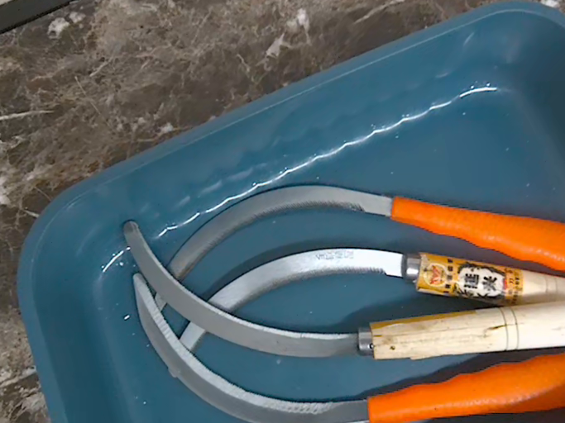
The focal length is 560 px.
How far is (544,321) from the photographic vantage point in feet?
1.03

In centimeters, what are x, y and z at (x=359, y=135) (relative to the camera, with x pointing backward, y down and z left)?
(-37.5, -4.7, -5.3)

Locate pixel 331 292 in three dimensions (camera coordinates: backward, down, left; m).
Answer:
(-0.355, 0.049, -0.032)

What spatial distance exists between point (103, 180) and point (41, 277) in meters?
0.06

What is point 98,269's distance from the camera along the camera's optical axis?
354mm

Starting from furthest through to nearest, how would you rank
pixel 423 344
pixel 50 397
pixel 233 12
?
pixel 233 12
pixel 423 344
pixel 50 397

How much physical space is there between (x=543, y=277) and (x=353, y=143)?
0.476 ft

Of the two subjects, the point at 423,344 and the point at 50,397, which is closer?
the point at 50,397

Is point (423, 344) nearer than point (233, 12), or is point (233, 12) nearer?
point (423, 344)

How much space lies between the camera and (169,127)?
15.50 inches

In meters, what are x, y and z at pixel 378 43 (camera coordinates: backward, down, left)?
(-0.405, -0.113, -0.071)

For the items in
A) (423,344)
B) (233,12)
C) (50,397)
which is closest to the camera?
(50,397)

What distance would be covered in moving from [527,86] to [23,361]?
367mm

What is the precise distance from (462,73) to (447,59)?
2.4 cm

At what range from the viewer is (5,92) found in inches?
15.78

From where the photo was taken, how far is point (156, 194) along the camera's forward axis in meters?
0.35

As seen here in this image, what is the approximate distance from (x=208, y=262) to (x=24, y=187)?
135mm

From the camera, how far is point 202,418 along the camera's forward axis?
339mm

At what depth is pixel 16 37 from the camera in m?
0.41

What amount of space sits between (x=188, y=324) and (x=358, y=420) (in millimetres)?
120

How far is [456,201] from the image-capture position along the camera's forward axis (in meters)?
0.37

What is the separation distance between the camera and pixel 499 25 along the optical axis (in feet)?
1.11
